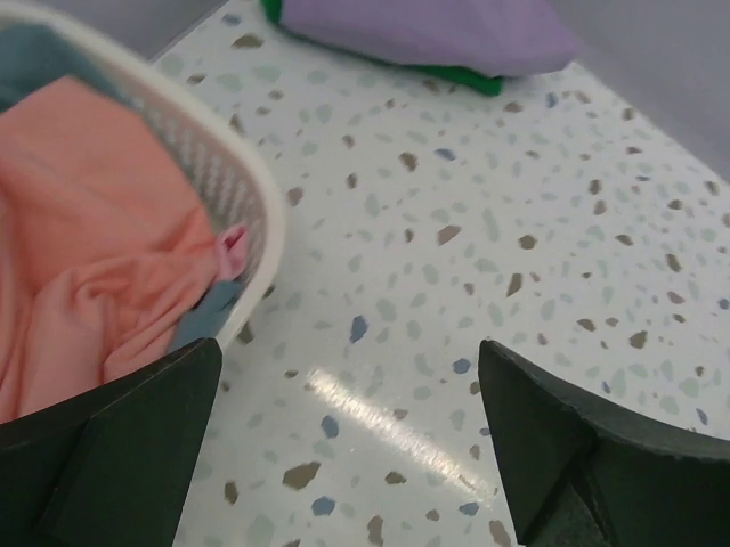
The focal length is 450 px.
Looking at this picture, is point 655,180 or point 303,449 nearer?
point 303,449

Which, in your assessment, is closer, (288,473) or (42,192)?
(42,192)

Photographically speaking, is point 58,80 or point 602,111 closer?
point 58,80

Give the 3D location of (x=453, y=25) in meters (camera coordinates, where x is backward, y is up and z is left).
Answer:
(-0.379, 0.217, -0.070)

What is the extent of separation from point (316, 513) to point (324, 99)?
325mm

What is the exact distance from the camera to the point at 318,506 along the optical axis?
0.295m

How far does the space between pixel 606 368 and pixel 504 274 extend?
0.124 m

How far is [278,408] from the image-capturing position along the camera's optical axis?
0.306 meters

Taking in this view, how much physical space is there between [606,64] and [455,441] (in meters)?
0.456

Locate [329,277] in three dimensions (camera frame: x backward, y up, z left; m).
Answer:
(-0.342, 0.000, 0.033)

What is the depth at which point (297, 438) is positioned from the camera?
0.995 ft

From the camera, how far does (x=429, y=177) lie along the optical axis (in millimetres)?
395

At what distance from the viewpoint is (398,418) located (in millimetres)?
327

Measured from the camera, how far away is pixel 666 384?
0.406 m

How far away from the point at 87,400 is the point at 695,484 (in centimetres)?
10.5

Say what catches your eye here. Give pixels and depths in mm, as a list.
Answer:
- crumpled salmon-pink cotton t-shirt (90,261): 224 mm
- white slotted plastic basket (249,188): 263 mm

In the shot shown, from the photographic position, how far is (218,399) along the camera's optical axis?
0.297 m

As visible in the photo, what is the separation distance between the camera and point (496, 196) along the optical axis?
0.410m
